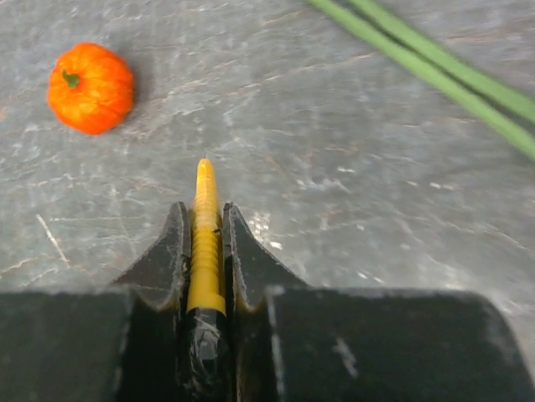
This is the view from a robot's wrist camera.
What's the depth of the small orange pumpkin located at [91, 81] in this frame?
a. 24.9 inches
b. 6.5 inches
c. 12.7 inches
c.
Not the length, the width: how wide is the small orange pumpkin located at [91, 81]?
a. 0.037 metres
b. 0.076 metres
b.
